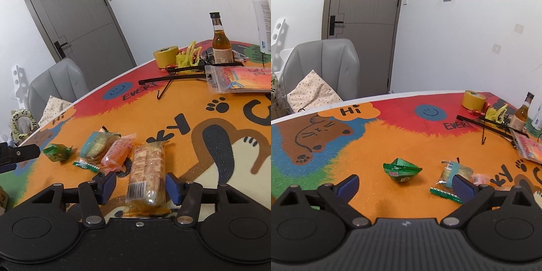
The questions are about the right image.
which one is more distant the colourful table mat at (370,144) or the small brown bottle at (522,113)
small brown bottle

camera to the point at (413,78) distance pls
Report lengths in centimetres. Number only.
150.6

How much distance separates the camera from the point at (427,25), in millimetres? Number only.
1124

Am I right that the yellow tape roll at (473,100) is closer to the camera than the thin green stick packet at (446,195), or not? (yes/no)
No

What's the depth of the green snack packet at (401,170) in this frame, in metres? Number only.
0.211

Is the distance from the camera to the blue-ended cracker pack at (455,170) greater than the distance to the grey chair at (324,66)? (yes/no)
No

